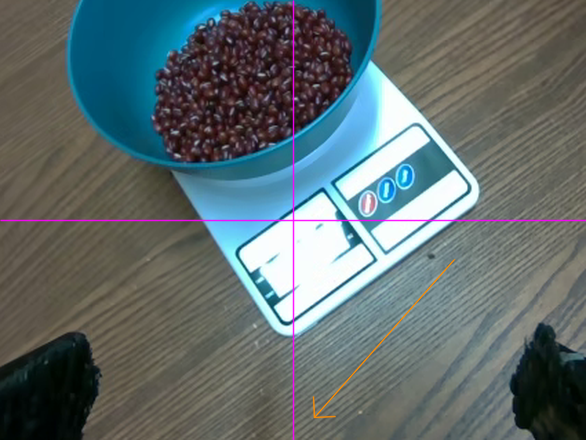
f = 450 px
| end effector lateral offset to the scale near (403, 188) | right by 55 mm |
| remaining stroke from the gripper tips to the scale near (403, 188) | 180 mm |
